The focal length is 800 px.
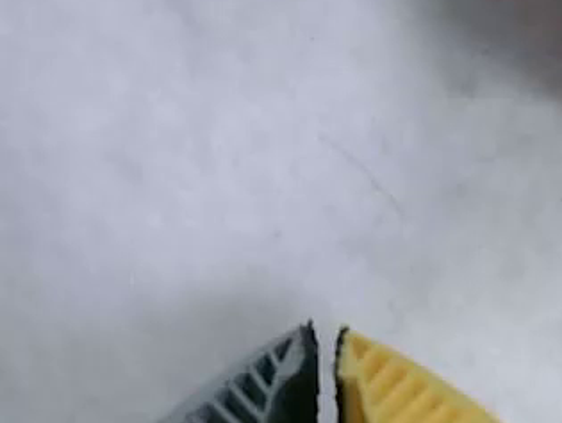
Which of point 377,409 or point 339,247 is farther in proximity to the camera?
point 339,247

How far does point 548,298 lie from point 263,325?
0.182 feet

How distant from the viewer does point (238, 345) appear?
158 millimetres

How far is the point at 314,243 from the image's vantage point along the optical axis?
15.9 cm

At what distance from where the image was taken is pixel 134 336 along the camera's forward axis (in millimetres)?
161

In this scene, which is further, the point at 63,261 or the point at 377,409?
the point at 63,261

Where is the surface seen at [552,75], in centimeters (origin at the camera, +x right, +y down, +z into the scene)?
(5.4, -2.7, 15.7)

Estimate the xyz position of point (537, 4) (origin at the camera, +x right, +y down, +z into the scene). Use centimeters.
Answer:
(5.3, -4.3, 16.1)

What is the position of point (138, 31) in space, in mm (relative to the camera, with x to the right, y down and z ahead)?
(-30, -38, 174)

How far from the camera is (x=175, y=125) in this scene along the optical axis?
16.9cm

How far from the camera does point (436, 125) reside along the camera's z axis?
15.9cm

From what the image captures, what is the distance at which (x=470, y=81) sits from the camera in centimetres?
16.0

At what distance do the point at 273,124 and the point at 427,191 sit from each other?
0.034 m

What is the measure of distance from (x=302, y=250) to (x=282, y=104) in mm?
31

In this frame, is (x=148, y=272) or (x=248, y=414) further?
(x=148, y=272)

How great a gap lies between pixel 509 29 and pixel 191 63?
6.6cm

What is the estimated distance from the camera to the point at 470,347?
151 millimetres

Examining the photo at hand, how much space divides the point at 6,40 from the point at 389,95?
8.2 cm

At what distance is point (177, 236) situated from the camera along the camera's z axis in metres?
0.164

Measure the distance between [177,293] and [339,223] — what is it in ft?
0.114

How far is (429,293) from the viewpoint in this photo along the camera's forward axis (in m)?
0.154
